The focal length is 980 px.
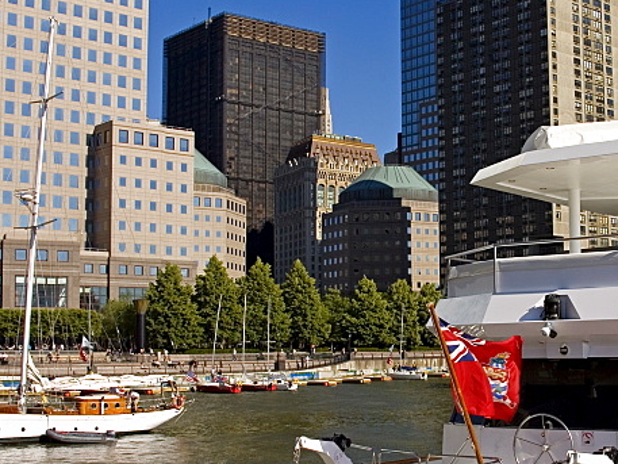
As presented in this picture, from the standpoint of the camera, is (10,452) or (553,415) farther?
(10,452)

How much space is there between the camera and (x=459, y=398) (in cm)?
1118

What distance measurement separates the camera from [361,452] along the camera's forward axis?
3903 centimetres

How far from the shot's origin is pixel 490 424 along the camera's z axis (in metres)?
12.5

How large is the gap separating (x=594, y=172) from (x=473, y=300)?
2.57 meters

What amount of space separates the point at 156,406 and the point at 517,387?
44965 mm

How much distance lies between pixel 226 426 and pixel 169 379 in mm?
25926

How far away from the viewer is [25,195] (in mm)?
53015

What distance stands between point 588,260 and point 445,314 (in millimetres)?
2460

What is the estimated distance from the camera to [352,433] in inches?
1938

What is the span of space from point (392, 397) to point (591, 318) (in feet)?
223

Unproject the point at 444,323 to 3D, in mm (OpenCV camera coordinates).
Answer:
(1730, 1180, 12390)

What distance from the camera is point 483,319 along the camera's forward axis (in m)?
12.4

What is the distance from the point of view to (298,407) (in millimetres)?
66715

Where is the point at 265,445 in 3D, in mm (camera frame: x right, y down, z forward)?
(-1879, 9566, 44172)

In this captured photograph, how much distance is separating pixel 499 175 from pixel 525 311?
2821mm

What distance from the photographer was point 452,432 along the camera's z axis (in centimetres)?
1316

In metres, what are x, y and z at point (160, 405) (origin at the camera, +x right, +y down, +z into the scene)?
(-7.89, 9.37, 54.23)

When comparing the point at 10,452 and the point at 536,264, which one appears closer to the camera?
the point at 536,264

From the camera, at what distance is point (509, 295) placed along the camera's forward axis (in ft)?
40.5
